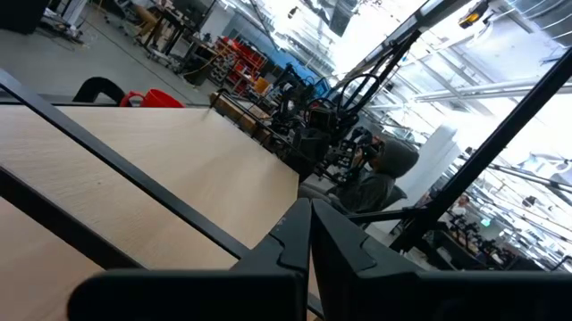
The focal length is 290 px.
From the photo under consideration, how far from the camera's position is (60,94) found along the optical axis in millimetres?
2381

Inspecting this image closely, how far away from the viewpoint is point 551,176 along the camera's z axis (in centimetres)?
431.4

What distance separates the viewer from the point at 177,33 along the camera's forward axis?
539.3 cm

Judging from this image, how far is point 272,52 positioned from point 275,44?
0.504 ft

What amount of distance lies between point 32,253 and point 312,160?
1.741 ft

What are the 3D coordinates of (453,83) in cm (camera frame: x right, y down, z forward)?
(268.1, -129.4, 464.8)

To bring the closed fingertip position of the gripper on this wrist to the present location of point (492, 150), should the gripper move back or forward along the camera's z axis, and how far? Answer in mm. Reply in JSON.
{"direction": "forward", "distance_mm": 602}

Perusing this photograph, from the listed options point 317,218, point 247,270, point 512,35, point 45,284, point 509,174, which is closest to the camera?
point 247,270

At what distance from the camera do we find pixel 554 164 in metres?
4.314

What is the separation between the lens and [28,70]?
2349 mm

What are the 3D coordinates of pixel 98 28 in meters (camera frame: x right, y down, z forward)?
(-3.206, -2.296, 4.859)

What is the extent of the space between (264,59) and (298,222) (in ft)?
18.440

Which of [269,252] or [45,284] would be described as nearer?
[269,252]

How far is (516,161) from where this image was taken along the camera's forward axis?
4704 mm

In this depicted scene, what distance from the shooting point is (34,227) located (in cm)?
27.8

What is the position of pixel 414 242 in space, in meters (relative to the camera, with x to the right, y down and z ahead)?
(0.335, 0.210, 0.765)

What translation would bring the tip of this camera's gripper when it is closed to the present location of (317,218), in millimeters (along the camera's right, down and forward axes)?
(-1, -3, -23)

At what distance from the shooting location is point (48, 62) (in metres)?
2.712

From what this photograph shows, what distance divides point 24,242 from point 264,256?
0.313 metres

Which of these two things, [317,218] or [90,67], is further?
[90,67]

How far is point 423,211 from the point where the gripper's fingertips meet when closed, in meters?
0.744

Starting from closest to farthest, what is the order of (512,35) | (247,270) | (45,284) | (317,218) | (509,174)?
(247,270) → (317,218) → (45,284) → (512,35) → (509,174)

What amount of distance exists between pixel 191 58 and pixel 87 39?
1834 millimetres

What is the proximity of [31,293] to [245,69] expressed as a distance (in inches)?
219.14

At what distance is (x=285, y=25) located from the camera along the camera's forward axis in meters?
5.245

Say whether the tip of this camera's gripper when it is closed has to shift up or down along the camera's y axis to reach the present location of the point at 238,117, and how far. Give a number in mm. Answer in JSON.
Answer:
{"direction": "up", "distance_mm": 307}

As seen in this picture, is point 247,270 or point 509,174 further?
point 509,174
